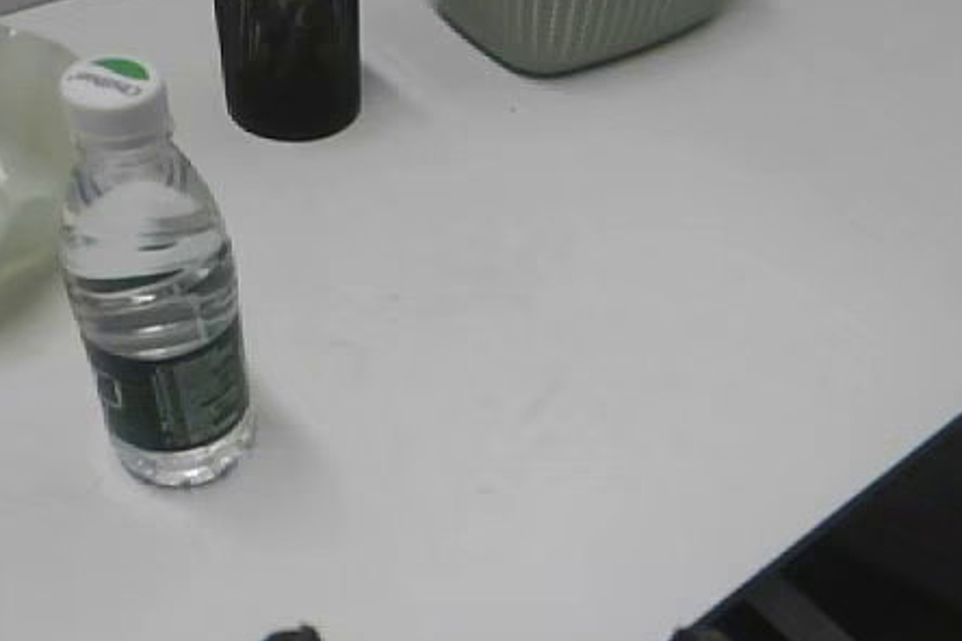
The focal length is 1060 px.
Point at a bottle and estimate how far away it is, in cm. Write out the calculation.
Position in the image: (148, 265)
Endpoints: (67, 293), (230, 248)
Span in the image = sqrt((230 - 67)^2 + (293 - 248)^2) = 169 px
Actual span ≈ 5.7 cm
Distance from the camera = focal length * actual span / span in the image = 1060 * 5.7 / 169 = 35.8 cm
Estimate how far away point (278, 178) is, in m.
0.58
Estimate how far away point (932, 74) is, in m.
0.70
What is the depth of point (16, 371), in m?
0.47
